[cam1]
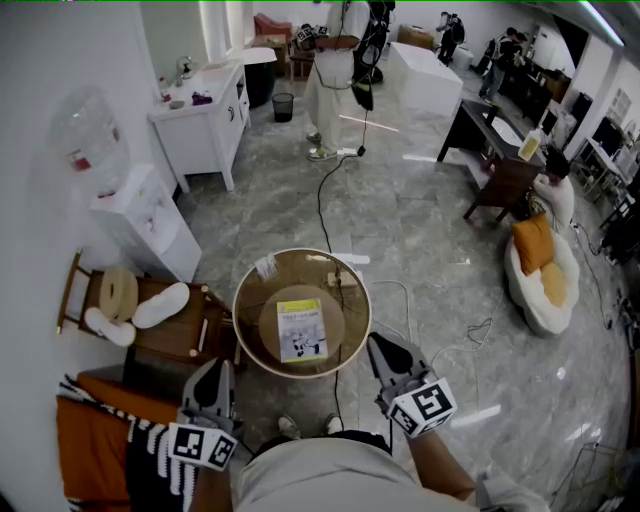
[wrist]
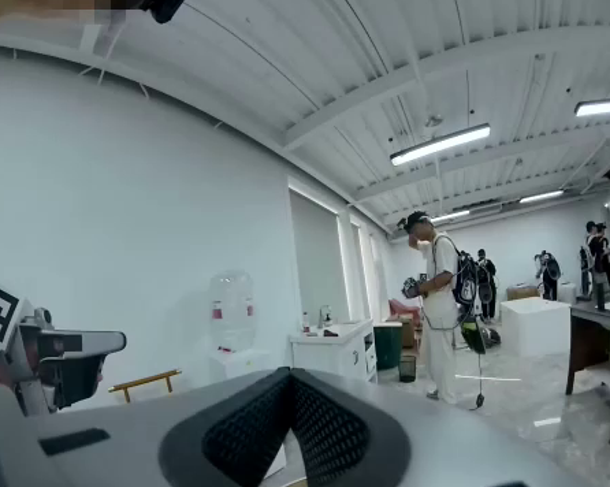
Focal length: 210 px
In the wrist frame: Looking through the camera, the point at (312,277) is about 2.72 meters away.
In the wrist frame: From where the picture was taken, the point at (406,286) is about 1.61 meters away.
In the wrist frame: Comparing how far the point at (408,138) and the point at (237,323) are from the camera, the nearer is the point at (237,323).
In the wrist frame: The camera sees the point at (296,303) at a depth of 2.05 meters.
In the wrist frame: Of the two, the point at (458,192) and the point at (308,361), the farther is the point at (458,192).
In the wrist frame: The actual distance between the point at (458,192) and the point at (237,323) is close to 5.12 meters.
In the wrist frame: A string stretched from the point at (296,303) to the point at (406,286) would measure 1.07 meters.
